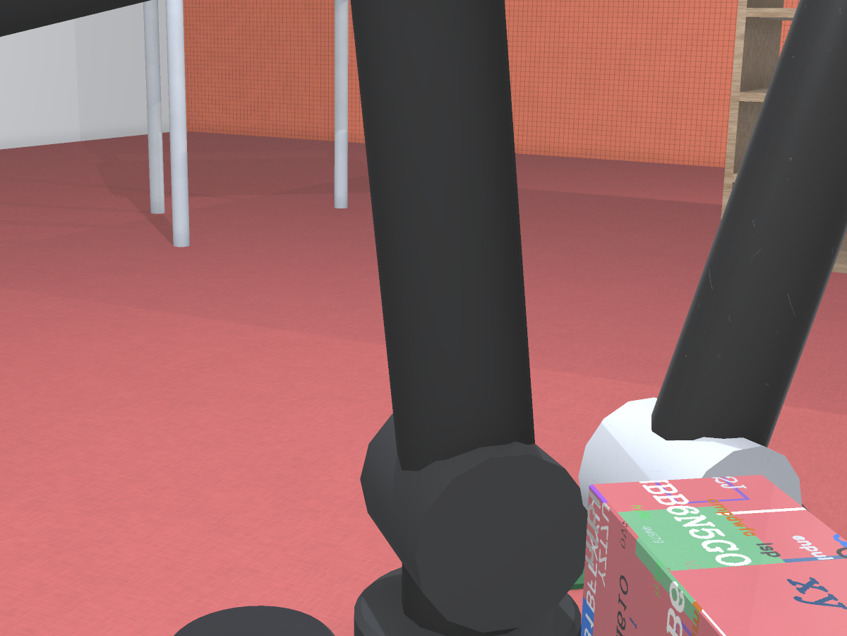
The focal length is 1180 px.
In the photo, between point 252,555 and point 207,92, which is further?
point 207,92

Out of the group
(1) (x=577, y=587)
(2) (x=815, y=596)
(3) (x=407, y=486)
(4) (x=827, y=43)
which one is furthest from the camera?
(1) (x=577, y=587)

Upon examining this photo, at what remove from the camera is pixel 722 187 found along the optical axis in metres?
2.942

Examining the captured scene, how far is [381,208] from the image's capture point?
61.5cm

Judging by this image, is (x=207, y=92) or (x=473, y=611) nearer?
(x=473, y=611)

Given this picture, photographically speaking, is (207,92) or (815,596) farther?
(207,92)

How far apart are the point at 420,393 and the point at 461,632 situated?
0.140m

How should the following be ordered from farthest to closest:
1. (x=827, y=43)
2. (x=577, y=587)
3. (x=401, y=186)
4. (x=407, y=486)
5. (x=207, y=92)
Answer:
(x=207, y=92), (x=577, y=587), (x=407, y=486), (x=401, y=186), (x=827, y=43)

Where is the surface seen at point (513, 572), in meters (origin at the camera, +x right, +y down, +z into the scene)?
(0.049, 0.137, 0.637)

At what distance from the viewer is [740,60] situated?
1899 millimetres

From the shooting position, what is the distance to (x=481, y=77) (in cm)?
58.6

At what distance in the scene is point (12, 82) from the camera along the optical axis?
3506mm

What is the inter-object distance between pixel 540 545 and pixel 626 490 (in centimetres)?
27.6

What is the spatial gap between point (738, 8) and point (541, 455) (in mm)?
1439

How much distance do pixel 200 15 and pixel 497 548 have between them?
3.759 metres

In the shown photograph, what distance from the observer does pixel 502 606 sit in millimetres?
639

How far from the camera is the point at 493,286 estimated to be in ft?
2.011

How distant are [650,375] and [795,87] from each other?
33.48 inches

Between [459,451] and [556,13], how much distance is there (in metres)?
3.085

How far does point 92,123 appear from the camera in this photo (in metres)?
3.830

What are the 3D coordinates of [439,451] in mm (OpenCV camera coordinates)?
(9, 72, 634)

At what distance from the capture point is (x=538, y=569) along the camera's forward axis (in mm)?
641

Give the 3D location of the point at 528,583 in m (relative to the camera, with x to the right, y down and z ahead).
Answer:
(0.057, 0.144, 0.641)
